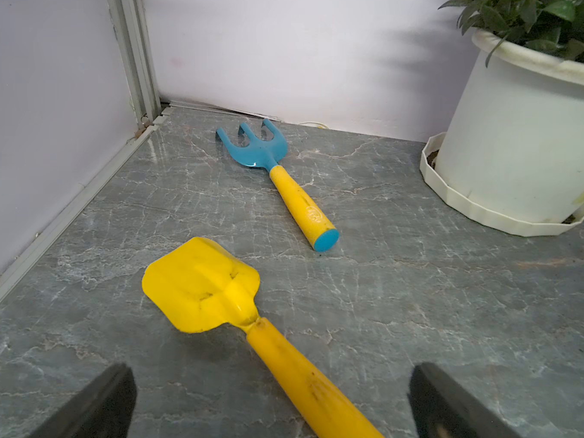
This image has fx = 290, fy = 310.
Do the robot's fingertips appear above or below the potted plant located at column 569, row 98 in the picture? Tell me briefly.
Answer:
The robot's fingertips appear below the potted plant located at column 569, row 98 in the picture.
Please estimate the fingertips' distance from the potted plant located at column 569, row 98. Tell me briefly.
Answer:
roughly 0.274 m
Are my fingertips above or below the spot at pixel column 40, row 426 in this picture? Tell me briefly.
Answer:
The fingertips appear above the spot at pixel column 40, row 426 in the picture.
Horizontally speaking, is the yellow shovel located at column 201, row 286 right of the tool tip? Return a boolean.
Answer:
false
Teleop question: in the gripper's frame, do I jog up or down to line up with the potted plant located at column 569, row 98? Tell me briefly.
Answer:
Shift up.
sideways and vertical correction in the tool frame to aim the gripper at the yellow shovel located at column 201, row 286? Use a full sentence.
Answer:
It's 0.045 m to the left and 0.044 m down in the gripper's frame.
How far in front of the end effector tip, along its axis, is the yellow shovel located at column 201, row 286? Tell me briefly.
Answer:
I'd say 0.095 m.
